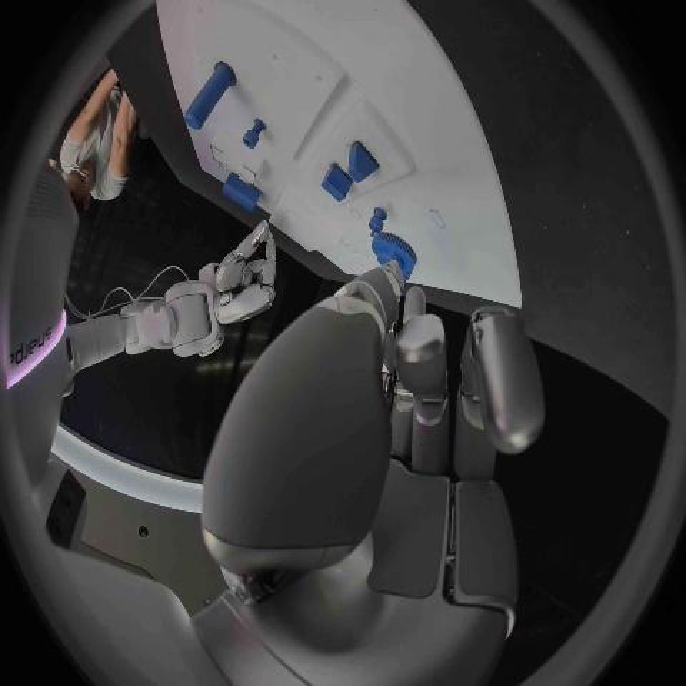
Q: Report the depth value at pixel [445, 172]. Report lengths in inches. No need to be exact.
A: 4 in
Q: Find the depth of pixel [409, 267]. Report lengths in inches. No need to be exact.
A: 9 in
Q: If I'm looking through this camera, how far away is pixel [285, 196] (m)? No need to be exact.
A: 0.24 m
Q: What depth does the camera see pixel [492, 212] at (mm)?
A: 103 mm
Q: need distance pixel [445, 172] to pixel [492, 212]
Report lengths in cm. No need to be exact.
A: 4 cm
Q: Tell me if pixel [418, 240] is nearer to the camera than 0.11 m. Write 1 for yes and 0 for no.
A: 0
